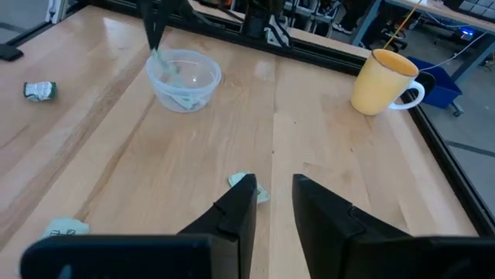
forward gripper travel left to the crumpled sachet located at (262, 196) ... 0.161 metres.
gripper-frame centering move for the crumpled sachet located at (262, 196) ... 0.005 metres to the right; 0.111 metres down.
